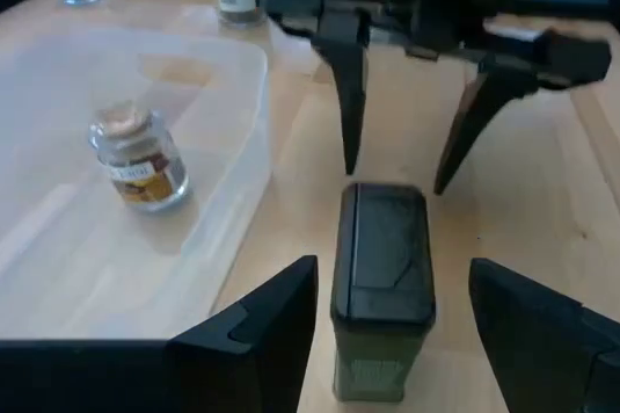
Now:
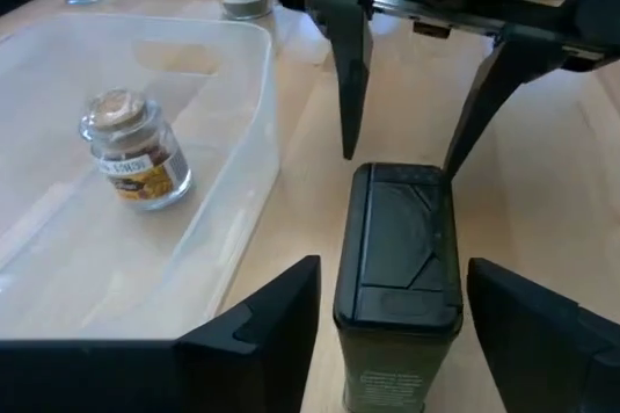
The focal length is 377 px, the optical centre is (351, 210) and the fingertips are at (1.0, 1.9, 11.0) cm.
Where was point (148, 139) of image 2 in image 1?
[152, 148]
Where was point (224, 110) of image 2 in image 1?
[219, 119]
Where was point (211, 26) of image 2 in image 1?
[211, 43]
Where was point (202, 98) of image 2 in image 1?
[198, 107]
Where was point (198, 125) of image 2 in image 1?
[195, 132]
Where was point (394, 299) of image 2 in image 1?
[381, 299]
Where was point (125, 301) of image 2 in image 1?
[127, 298]
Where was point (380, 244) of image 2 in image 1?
[367, 252]
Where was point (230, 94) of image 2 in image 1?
[227, 106]
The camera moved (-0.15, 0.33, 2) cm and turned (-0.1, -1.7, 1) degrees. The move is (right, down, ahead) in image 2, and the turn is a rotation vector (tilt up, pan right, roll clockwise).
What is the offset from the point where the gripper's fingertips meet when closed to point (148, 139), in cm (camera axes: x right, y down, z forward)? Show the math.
In image 1: (152, 148)
Lens distortion: small
Corrected for the turn = (152, 148) rotated by (0.1, 1.7, -1) degrees = (165, 152)
Disparity in x = 165 - 148 = 17 px
Pixels from centre = 165 - 351 = -186 px
Depth = (focal length · move right - pixels from centre · move ahead) / disparity = (377 · (-0.15) - (-186) · 2) / 17 = (-56.55 - (-372)) / 17 = 315.45 / 17 = 18.6 cm
Right of the camera = (x - centre x) · depth / focal length = (148 - 351) · 18.6 / 377 = -10.0 cm
Down from the camera = (y - centre y) · depth / focal length = (139 - 210) · 18.6 / 377 = -3.5 cm
Offset = (right, down, depth) - fingertips = (-10.0, -3.5, 18.6) - (1.0, 1.9, 11.0) = (-11.0, -5.4, 7.6) cm
If I closed now, would that point be between the fingertips? no
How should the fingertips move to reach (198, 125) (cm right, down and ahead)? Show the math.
In image 1: (195, 132)
Lens distortion: small
Corrected for the turn = (195, 132) rotated by (0.1, 1.7, -1) degrees = (207, 135)
Disparity in y = 135 - 125 = 10 px
Pixels from centre = 135 - 210 = -75 px
Depth = (focal length · move down - pixels from centre · move ahead) / disparity = (377 · 0.33 - (-75) · 2) / 10 = (124.41 - (-150)) / 10 = 274.41 / 10 = 27.4 cm
Right of the camera = (x - centre x) · depth / focal length = (198 - 351) · 27.4 / 377 = -11.1 cm
Down from the camera = (y - centre y) · depth / focal length = (125 - 210) · 27.4 / 377 = -6.2 cm
Offset = (right, down, depth) - fingertips = (-11.1, -6.2, 27.4) - (1.0, 1.9, 11.0) = (-12.1, -8.1, 16.4) cm
If I closed now, would that point be between the fingertips? no
